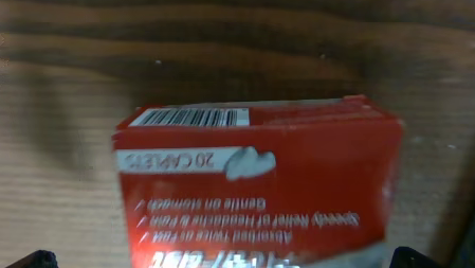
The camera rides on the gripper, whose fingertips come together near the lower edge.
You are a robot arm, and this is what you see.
Q1. The gripper tips — how far from the red Panadol box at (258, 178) in cm?
A1. About 3 centimetres

